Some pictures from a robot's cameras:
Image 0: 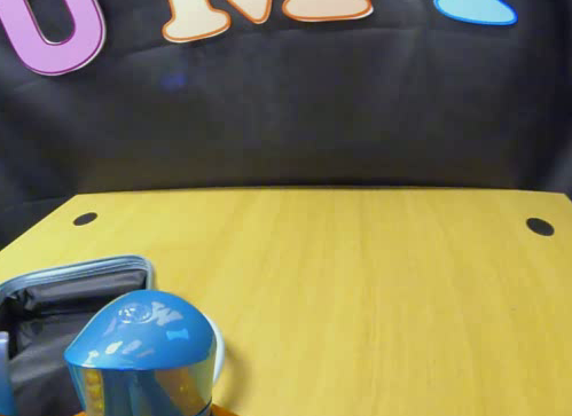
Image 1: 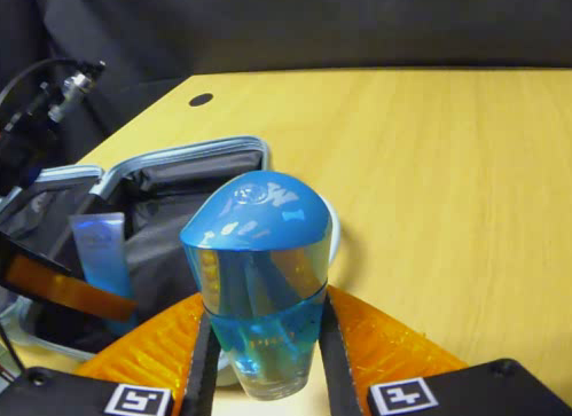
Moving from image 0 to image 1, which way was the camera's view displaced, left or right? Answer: left
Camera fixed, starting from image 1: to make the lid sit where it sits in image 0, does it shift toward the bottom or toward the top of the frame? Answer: toward the bottom
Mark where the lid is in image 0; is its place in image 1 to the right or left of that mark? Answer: right
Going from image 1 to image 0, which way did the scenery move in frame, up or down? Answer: down
